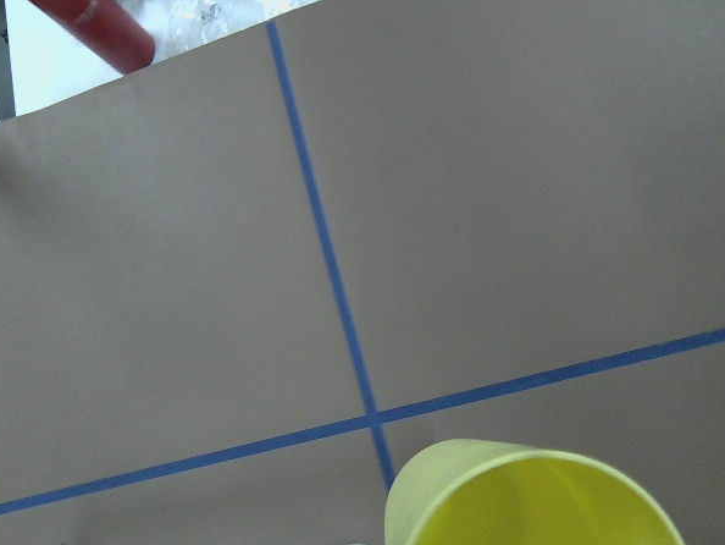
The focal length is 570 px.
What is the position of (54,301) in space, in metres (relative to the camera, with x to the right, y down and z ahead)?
(-0.303, 0.028, 0.553)

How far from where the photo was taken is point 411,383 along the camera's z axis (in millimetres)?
465

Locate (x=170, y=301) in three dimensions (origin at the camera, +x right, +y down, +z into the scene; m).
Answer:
(-0.179, 0.027, 0.525)

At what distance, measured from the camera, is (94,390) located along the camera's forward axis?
0.531 metres

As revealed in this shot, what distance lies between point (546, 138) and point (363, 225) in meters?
0.166

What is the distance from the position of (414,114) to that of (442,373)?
8.75 inches

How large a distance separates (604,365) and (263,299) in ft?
0.936

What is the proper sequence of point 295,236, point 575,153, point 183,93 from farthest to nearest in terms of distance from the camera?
point 183,93, point 295,236, point 575,153

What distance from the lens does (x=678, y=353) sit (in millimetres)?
424

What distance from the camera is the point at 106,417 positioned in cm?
52.4

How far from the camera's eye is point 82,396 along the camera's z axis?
20.99 inches

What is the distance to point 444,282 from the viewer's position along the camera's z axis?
0.470 m

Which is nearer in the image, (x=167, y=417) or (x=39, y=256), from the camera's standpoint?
(x=167, y=417)

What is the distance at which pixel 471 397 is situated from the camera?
45.2 cm

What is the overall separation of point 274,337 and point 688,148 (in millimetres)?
367

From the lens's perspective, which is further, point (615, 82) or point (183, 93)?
point (183, 93)

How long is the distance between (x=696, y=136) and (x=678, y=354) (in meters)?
0.168

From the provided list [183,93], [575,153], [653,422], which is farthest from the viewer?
[183,93]

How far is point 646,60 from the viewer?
456mm

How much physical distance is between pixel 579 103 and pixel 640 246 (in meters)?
0.125

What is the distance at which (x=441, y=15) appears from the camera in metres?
0.501

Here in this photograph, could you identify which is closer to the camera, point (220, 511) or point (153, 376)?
point (220, 511)

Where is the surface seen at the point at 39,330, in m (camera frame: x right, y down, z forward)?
(-0.318, 0.057, 0.553)
